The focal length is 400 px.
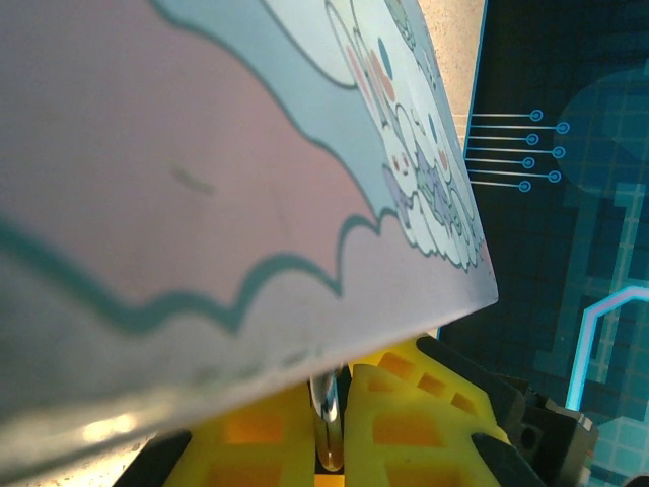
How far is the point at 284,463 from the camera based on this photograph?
0.057 meters

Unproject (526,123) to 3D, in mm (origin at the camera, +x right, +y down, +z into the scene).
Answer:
(320, -189, 619)

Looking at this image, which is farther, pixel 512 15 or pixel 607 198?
pixel 512 15

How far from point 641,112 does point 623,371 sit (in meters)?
0.373

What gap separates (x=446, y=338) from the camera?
0.699 metres

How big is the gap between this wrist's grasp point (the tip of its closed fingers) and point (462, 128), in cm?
56.1

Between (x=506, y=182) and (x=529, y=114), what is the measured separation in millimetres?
110

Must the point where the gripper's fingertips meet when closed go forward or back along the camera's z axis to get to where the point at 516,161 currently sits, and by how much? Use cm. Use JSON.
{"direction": "forward", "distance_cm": 53.6}

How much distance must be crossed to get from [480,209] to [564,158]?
0.142 m

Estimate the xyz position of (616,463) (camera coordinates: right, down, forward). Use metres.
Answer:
(0.435, 0.328, 0.583)

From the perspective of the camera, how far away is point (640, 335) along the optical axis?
56.1cm

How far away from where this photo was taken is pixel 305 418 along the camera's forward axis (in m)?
0.068

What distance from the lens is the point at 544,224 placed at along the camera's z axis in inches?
24.19

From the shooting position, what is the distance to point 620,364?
57.4cm

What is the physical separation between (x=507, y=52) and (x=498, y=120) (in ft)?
0.352

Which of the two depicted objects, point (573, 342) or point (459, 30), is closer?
point (459, 30)

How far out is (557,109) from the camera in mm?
598

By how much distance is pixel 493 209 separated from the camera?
25.59 inches

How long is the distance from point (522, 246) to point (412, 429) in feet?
2.093

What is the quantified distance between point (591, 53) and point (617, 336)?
0.417 meters

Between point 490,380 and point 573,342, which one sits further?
point 573,342

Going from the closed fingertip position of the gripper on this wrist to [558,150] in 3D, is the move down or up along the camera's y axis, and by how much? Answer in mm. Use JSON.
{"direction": "up", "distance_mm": 176}

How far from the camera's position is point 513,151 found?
0.630 meters

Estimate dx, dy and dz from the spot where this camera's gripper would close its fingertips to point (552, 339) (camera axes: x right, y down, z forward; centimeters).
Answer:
(35.7, 11.7, 52.3)

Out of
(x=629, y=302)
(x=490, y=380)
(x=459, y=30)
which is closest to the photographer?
(x=490, y=380)

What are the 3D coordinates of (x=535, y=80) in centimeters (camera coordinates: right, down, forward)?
(33.0, -25.3, 61.0)

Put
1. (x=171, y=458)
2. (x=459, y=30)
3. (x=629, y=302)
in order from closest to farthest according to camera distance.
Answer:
(x=171, y=458), (x=459, y=30), (x=629, y=302)
